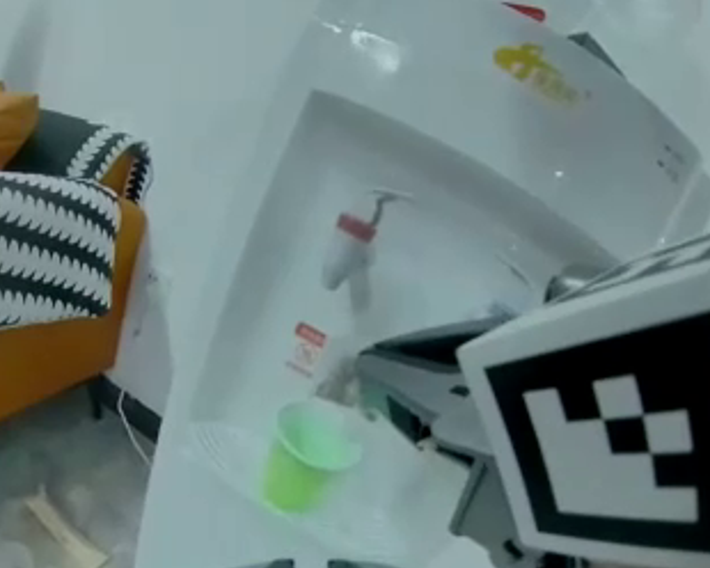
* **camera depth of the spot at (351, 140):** 233 millimetres
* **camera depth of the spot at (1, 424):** 483 millimetres
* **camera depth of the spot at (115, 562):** 397 millimetres
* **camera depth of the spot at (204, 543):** 303 millimetres
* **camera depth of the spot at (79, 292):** 440 millimetres
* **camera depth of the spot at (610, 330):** 63 millimetres
